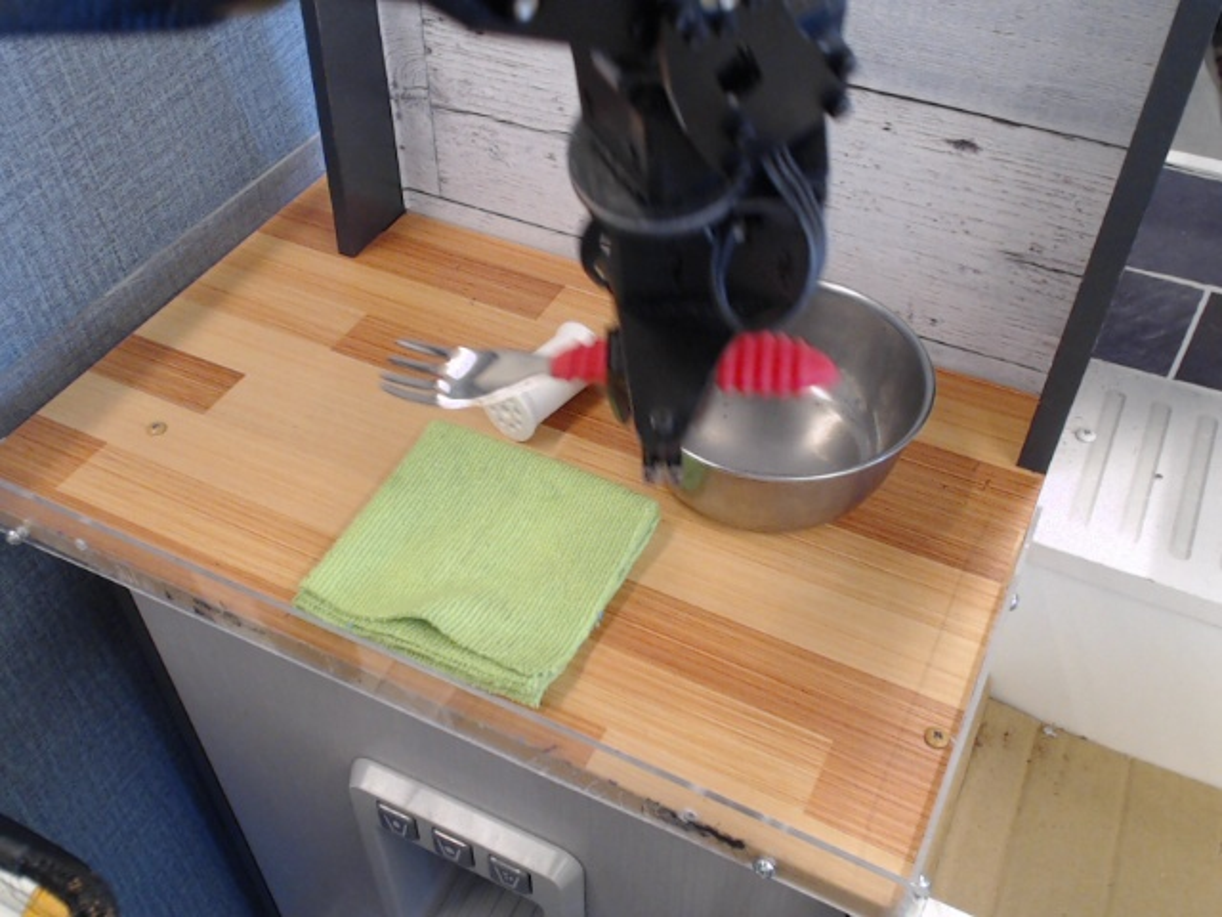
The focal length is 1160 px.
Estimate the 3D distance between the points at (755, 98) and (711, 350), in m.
0.078
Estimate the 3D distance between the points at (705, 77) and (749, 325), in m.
0.093
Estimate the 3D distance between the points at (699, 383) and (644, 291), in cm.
2.6
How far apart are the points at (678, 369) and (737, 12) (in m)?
0.104
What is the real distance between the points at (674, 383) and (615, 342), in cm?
2.8
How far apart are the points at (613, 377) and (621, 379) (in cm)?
0.2
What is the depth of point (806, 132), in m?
0.233
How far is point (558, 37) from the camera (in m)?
0.172
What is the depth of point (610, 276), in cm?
28.8
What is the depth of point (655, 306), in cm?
28.3
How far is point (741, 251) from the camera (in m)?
0.259
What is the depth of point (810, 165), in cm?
24.5
